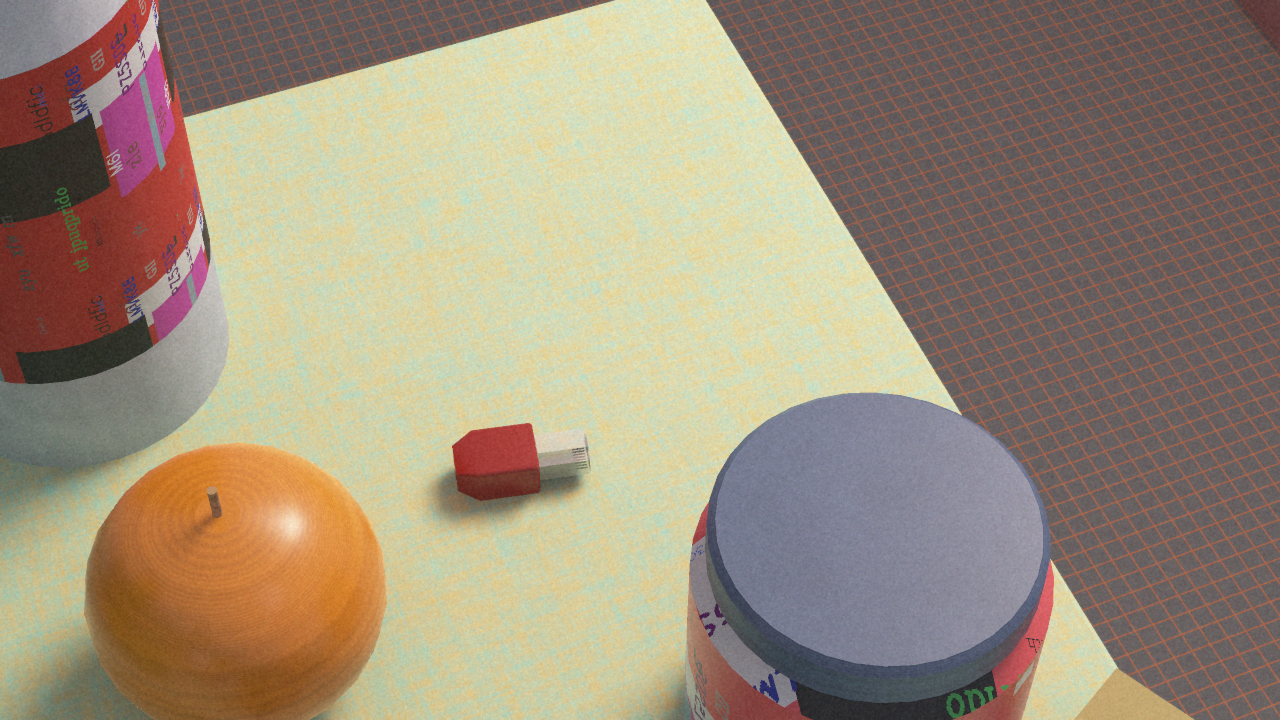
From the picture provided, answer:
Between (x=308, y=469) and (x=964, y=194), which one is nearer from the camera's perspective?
(x=308, y=469)

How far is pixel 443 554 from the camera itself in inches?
24.90

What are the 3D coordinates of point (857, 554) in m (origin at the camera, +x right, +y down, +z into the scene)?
(0.051, 0.045, 0.519)

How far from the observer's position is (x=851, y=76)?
6.704ft

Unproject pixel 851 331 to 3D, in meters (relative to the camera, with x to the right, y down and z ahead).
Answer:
(0.065, -0.009, 0.684)

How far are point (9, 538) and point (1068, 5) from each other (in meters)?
1.628

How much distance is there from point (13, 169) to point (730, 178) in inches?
9.90

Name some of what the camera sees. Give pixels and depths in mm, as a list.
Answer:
- jar (867, 570): 516 mm

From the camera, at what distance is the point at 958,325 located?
186.1cm

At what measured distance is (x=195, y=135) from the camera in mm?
734

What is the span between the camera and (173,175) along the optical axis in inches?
23.67

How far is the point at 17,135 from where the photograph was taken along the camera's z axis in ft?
1.790

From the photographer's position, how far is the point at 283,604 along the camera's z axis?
21.59 inches

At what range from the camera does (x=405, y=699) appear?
60.3 cm

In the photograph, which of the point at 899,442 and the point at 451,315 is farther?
the point at 451,315

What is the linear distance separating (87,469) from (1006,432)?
1231 millimetres

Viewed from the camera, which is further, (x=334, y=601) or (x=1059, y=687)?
(x=1059, y=687)

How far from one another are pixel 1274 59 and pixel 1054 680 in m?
1.571
